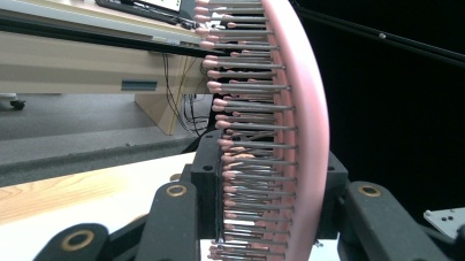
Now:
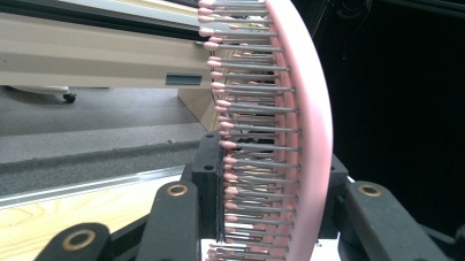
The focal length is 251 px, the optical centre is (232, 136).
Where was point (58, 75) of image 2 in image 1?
[7, 82]
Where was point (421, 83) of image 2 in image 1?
[340, 86]
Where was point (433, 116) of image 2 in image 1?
[350, 113]
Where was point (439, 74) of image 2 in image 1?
[351, 79]
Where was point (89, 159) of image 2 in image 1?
[43, 164]
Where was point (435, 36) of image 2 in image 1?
[347, 49]
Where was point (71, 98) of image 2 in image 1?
[20, 105]
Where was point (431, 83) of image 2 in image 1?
[346, 86]
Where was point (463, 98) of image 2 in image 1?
[368, 98]
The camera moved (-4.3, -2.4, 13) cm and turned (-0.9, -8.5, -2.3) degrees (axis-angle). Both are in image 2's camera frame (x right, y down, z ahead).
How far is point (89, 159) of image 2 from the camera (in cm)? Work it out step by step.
Match in image 1: (43, 164)
Lens distortion: small
With the camera's turn undone = (43, 164) rotated by (0.9, 8.5, 2.3) degrees = (95, 151)
Disparity in y = 151 − 159 = -8 px, too small to triangulate
Depth by eye ≈ 121.0 cm
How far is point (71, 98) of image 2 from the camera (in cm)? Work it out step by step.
Match in image 1: (20, 105)
Lens distortion: small
With the camera's turn undone = (20, 105) rotated by (0.9, 8.5, 2.3) degrees = (78, 97)
Disparity in x = 78 − 71 = 7 px, too small to triangulate
Depth by eye ≈ 156.1 cm
